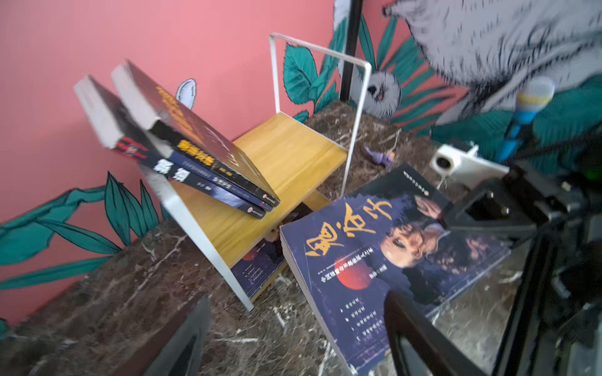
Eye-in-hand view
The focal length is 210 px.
remaining gripper advance to the book at (373, 244): 12.4 cm
the book at (373, 244) offset from gripper (L/R): right: 8.9 cm
